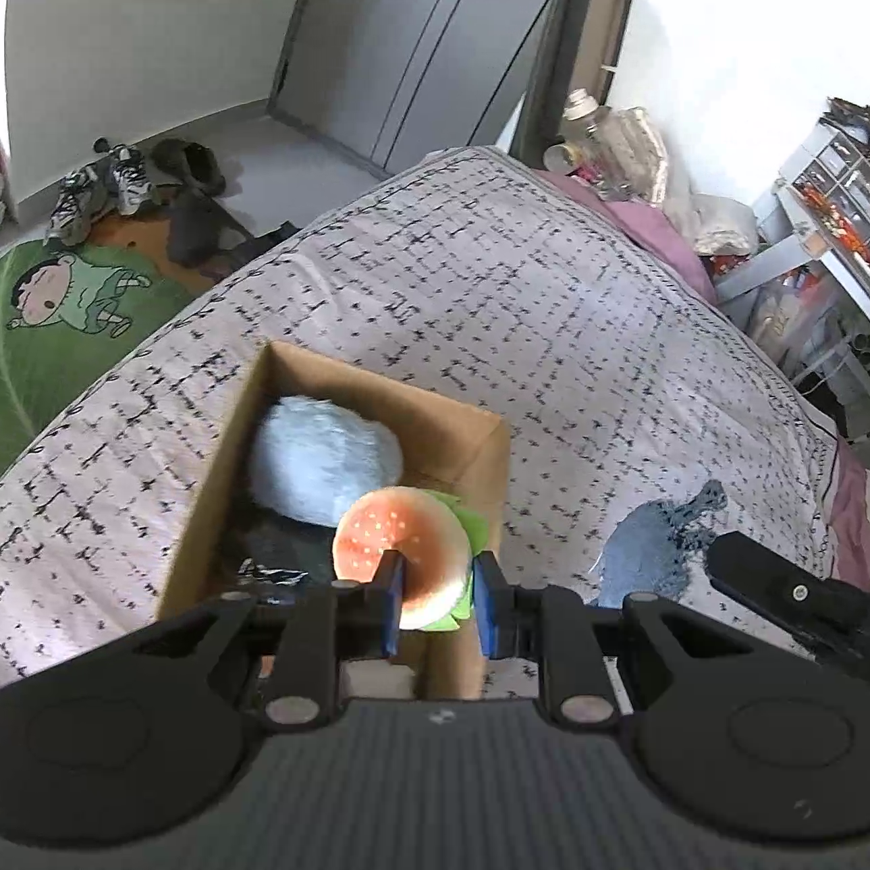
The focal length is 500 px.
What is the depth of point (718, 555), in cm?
13.9
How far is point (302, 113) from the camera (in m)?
1.292
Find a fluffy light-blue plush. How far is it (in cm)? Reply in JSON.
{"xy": [319, 457], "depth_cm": 24.8}
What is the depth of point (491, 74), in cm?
99.7
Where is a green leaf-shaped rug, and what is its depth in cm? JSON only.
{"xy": [49, 320], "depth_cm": 73.3}
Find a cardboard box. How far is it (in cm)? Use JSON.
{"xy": [454, 445], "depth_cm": 32.0}
